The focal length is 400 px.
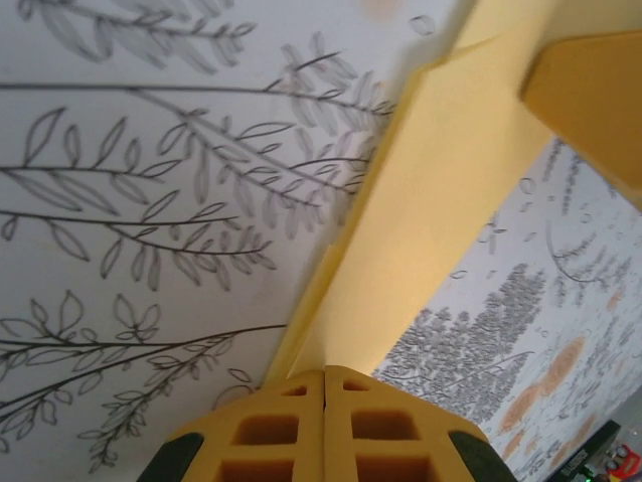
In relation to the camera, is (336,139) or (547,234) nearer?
(336,139)

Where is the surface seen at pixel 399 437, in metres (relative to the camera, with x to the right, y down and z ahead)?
(0.014, 0.036, 0.072)

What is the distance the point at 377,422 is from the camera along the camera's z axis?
72mm

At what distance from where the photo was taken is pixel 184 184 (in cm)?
6.2

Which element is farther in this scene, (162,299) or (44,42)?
(162,299)

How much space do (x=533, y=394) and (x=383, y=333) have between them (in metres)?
0.161

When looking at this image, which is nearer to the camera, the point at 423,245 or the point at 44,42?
the point at 44,42

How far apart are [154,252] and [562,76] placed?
96mm

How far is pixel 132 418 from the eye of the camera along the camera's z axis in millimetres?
73

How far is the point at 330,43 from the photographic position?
6.7cm

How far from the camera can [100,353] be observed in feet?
0.211

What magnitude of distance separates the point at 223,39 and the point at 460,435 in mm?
70

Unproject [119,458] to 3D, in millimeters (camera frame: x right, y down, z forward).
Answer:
(-38, 41, 74)

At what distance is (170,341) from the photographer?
7.1 centimetres

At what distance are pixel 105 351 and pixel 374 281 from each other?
59mm

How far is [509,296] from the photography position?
14.8 centimetres

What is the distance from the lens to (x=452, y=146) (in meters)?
0.093

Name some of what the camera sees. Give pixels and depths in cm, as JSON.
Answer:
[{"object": "paper", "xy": [442, 191], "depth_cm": 9.8}]
